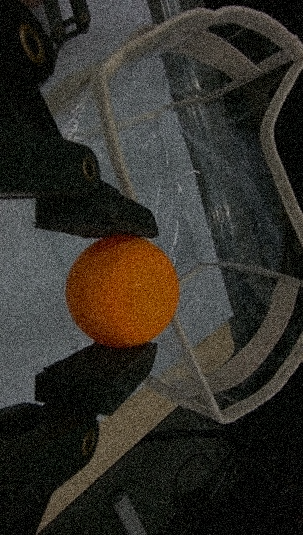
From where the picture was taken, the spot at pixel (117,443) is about 42.0 cm away.
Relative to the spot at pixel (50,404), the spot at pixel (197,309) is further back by 38.2 cm.
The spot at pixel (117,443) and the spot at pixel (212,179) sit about 41.2 cm from each other.
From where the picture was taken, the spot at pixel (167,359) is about 43.3 cm away.
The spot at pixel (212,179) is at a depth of 35.6 cm.
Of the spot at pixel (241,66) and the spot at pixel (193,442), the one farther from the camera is the spot at pixel (193,442).
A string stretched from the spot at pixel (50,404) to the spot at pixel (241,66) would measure 27.2 cm.
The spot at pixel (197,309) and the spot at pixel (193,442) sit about 127.8 cm from each other.
